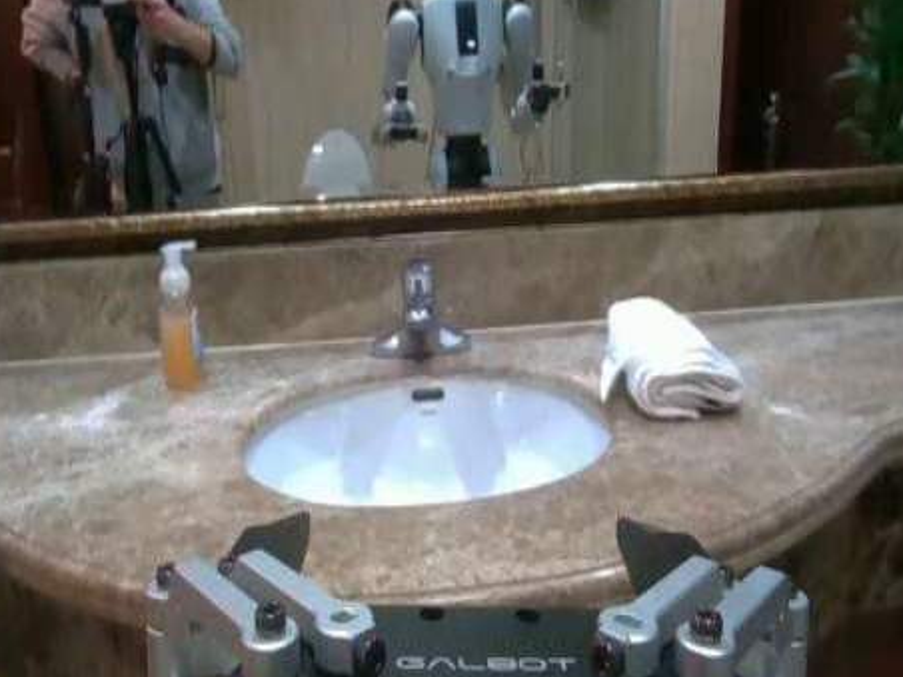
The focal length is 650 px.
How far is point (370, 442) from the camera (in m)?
0.731
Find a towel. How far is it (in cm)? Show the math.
Position in the image: (668, 360)
Opposite edges: (604, 352), (739, 369)
Span in the image = sqrt((739 - 604)^2 + (369 - 352)^2) = 136 px
Actual span: about 14.6 cm
Distance from the camera = focal length * actual span / span in the image = 650 * 14.6 / 136 = 69.8 cm
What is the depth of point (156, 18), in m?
1.630
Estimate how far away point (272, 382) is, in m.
0.857
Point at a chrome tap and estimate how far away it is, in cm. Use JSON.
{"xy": [420, 314], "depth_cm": 81.8}
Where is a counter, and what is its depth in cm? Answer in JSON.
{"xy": [902, 402], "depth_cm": 70.7}
